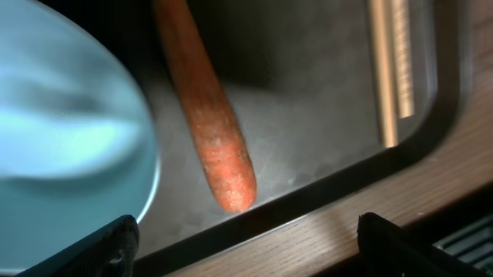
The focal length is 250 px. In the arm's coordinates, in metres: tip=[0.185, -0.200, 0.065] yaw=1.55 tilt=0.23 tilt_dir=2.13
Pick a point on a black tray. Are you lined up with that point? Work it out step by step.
Black tray: at (288, 46)
Spot straight below the gripper: (231, 175)
Error right in the image ≈ 0.038 m
Error up in the image ≈ 0.067 m
Image right, in the arm's axes = (cos(yaw), sin(yaw)) = (cos(1.55), sin(1.55)) = (0.021, 1.000)
Image up, in the arm's axes = (-sin(yaw), cos(yaw)) = (-1.000, 0.021)
Move = error right × image right + error up × image up = 0.038 × (0.021, 1.000) + 0.067 × (-1.000, 0.021) = (-0.066, 0.039) m
Target = tip + move = (0.185, -0.200) + (-0.066, 0.039) = (0.119, -0.161) m
Length of the move = √((-0.066)² + 0.039²) = 0.077 m
Lined up (within 0.02 m)? 0.077 ≥ 0.02, so no
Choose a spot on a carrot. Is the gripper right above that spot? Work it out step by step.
Carrot: at (216, 134)
Spot straight below the gripper: (231, 175)
Error right in the image ≈ -0.006 m
Error up in the image ≈ 0.024 m
Image right, in the arm's axes = (cos(yaw), sin(yaw)) = (cos(1.55), sin(1.55)) = (0.021, 1.000)
Image up, in the arm's axes = (-sin(yaw), cos(yaw)) = (-1.000, 0.021)
Move = error right × image right + error up × image up = -0.006 × (0.021, 1.000) + 0.024 × (-1.000, 0.021) = (-0.024, -0.005) m
Target = tip + move = (0.185, -0.200) + (-0.024, -0.005) = (0.161, -0.205) m
Length of the move = √((-0.024)² + (-0.005)²) = 0.025 m
Lined up (within 0.02 m)? 0.025 ≥ 0.02, so no
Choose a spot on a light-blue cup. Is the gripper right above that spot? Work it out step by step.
Light-blue cup: at (55, 208)
Spot straight below the gripper: (231, 175)
Error right in the image ≈ -0.101 m
Error up in the image ≈ -0.024 m
Image right, in the arm's axes = (cos(yaw), sin(yaw)) = (cos(1.55), sin(1.55)) = (0.021, 1.000)
Image up, in the arm's axes = (-sin(yaw), cos(yaw)) = (-1.000, 0.021)
Move = error right × image right + error up × image up = -0.101 × (0.021, 1.000) + (-0.024) × (-1.000, 0.021) = (0.022, -0.102) m
Target = tip + move = (0.185, -0.200) + (0.022, -0.102) = (0.207, -0.302) m
Length of the move = √(0.022² + (-0.102)²) = 0.104 m
Lined up (within 0.02 m)? 0.104 ≥ 0.02, so no
